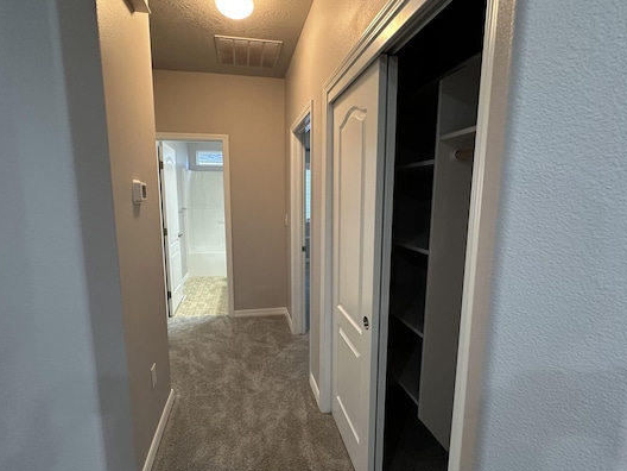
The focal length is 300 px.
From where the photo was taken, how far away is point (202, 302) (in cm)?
403

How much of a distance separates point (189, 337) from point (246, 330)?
579mm

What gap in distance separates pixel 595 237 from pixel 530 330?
0.19 m

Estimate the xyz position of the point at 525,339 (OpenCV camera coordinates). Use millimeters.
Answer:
(380, 187, 554)

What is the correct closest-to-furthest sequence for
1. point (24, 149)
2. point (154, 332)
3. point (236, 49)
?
1. point (24, 149)
2. point (154, 332)
3. point (236, 49)

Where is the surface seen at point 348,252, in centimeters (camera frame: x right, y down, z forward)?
(18, 9, 156)

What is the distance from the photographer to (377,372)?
134 cm

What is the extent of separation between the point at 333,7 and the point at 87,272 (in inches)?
68.1

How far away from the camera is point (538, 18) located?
48 centimetres

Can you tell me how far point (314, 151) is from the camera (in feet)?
6.61

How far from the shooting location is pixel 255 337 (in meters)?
3.02

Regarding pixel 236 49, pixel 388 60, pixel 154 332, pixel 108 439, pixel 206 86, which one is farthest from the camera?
pixel 206 86

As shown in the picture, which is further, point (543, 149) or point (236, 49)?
point (236, 49)

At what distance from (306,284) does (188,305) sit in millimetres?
1763

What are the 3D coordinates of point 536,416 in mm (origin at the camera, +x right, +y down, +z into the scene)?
(414, 339, 574)

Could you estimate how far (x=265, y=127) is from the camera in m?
3.25

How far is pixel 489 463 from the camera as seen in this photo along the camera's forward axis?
0.58 m

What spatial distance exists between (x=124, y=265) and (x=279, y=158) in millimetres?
2310

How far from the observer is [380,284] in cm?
129

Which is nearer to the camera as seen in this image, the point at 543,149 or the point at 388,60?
the point at 543,149

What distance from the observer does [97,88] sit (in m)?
0.59

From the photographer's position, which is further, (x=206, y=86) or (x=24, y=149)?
(x=206, y=86)

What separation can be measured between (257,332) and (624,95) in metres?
3.10
